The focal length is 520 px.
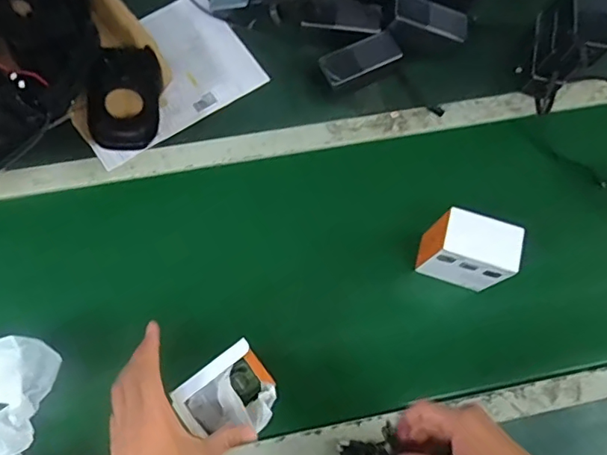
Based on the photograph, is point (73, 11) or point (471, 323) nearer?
point (73, 11)

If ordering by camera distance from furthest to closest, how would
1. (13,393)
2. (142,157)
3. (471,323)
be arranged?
(471,323)
(142,157)
(13,393)

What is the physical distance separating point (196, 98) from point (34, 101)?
24.0cm

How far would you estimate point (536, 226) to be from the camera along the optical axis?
851 mm

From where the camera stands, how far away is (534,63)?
83.5cm

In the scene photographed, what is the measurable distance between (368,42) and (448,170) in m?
0.244

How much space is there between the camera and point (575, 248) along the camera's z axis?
2.730 ft

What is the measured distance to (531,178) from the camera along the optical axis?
83.5 centimetres

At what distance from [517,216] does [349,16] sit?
42.2 centimetres

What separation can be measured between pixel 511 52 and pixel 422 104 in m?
0.163

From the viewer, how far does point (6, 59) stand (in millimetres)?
666

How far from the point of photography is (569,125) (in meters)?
0.880

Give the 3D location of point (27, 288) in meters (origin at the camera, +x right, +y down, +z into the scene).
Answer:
(-0.454, 0.101, 0.824)

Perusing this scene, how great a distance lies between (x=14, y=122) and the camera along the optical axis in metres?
0.630

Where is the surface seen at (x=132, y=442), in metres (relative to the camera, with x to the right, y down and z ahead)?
(-0.157, 0.197, 0.465)

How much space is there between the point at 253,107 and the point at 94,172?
0.869 feet

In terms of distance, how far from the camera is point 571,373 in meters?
0.737

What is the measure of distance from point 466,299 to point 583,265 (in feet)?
0.669

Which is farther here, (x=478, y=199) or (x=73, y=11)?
(x=478, y=199)

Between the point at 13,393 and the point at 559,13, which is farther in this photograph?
the point at 559,13

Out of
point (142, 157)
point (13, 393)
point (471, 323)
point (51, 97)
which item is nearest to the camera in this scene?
point (13, 393)

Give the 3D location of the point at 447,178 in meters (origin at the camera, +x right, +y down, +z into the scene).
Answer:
(0.239, -0.081, 0.883)

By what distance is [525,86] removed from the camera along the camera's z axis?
852mm
